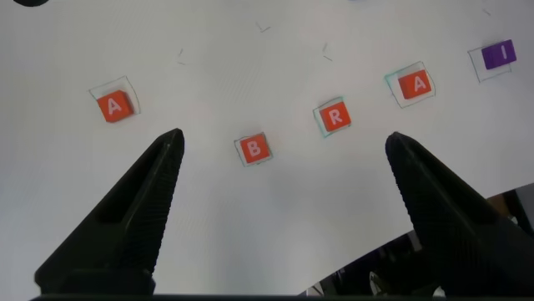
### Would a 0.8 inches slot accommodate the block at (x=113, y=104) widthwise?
no

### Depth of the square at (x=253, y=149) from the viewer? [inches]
I'd say 13.1 inches.

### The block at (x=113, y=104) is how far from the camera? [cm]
The depth is 31.9 centimeters.

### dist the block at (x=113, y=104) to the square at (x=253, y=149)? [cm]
About 17.4 centimeters.

